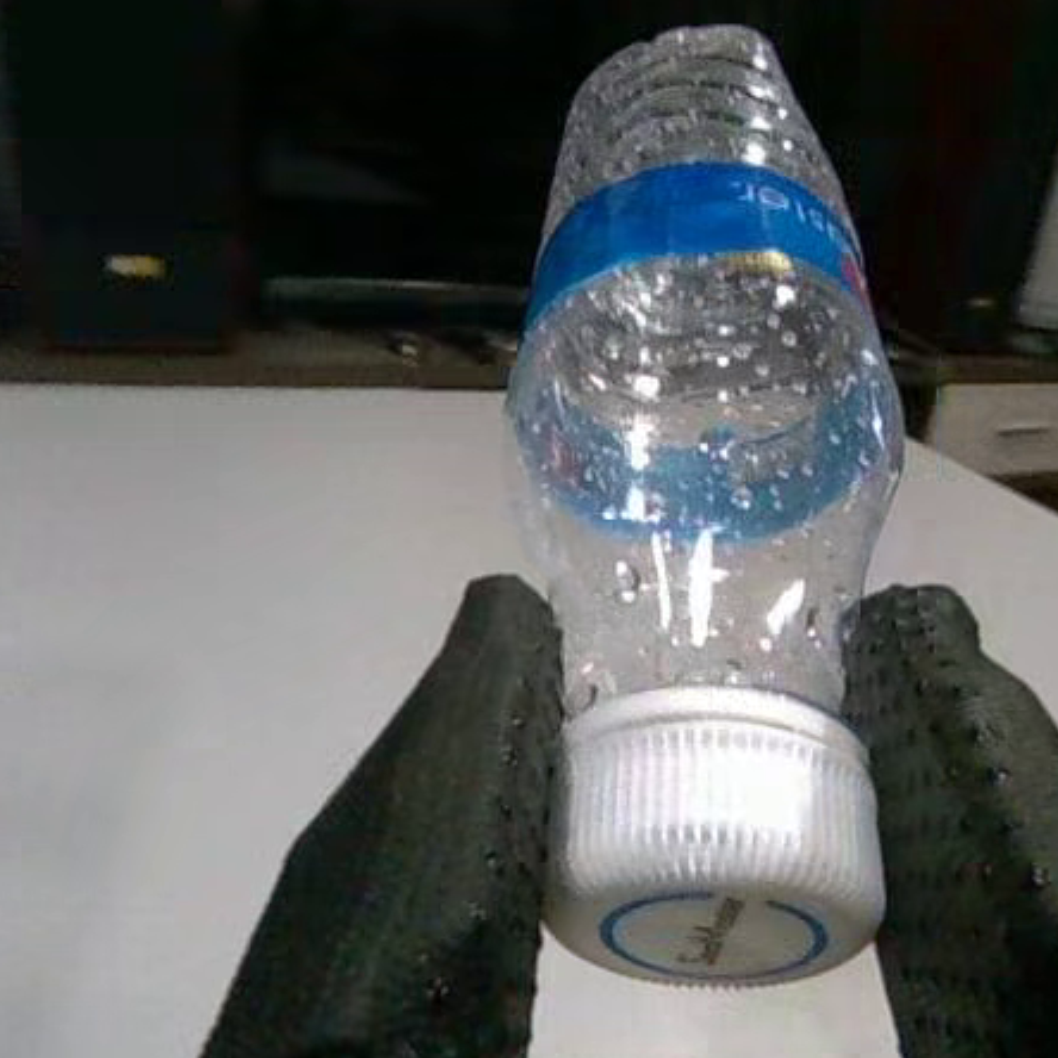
**Question:** Let me know whether the white cap at column 718, row 844 exceeds 4 cm in width. (yes/no)
**Answer:** No.

**Question:** need width of the bottle
**Answer:** Approx. 4.4 cm.

**Question:** Estimate depth: the bottle.
**Answer:** Approx. 11.0 cm.

**Question:** How far from the bottle at column 704, row 403 is the white cap at column 718, row 844?
**Answer:** Approx. 5.3 cm.

